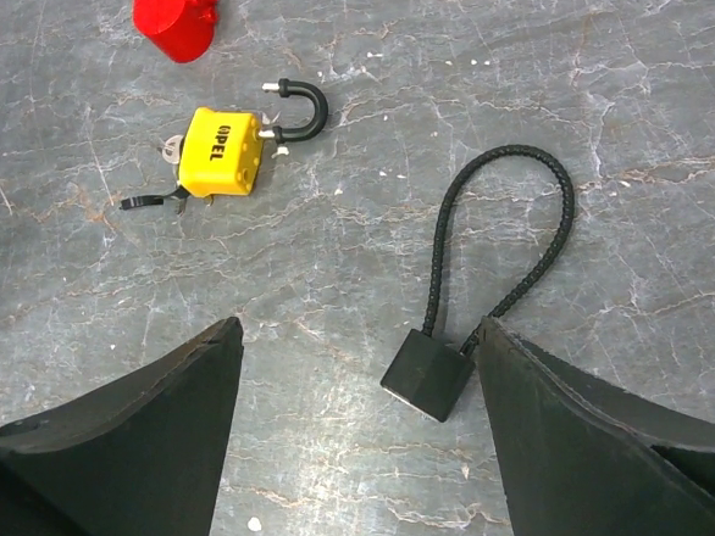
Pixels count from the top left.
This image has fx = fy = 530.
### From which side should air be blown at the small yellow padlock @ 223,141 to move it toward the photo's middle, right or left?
left

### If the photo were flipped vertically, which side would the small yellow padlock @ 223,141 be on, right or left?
left

